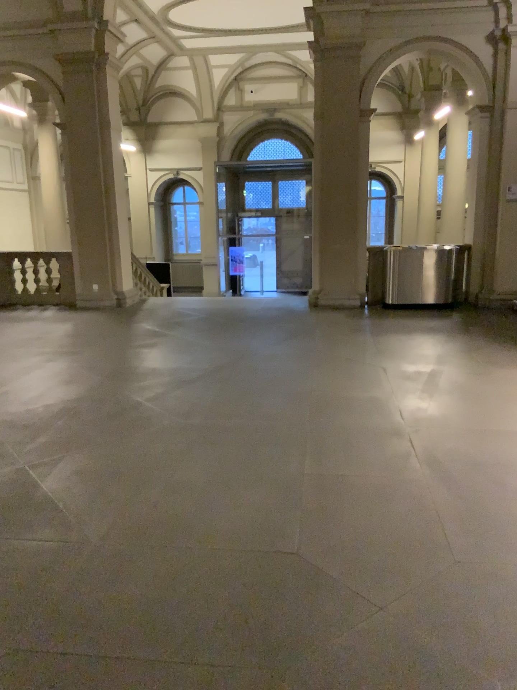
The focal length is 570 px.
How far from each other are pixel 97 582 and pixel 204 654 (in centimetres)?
66

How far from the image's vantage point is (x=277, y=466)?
367cm

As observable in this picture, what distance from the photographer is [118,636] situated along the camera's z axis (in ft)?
7.21

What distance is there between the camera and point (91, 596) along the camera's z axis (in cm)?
243

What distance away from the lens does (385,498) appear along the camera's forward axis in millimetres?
3211

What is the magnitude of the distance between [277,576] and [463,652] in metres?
0.80

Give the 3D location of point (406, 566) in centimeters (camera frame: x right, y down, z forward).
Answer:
(67, 103, 259)

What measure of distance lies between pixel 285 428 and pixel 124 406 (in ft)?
4.68

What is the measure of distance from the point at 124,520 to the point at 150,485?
16.3 inches

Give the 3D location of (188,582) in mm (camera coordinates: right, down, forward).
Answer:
(-301, 1069, 2514)

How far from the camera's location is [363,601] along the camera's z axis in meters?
2.37

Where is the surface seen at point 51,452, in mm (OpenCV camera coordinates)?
(-1404, 785, 3914)

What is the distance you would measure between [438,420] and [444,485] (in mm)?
1117

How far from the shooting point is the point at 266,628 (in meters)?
2.23

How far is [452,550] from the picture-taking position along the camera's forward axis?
270cm

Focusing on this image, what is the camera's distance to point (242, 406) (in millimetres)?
4801

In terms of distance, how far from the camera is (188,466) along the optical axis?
3.69 m
